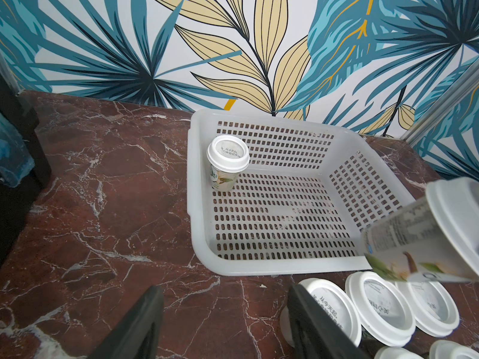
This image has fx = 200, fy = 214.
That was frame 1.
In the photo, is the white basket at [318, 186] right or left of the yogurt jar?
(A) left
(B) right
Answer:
B
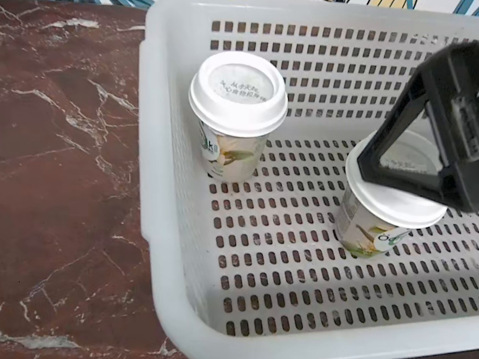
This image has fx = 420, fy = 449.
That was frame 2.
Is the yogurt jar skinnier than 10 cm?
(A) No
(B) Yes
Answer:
B
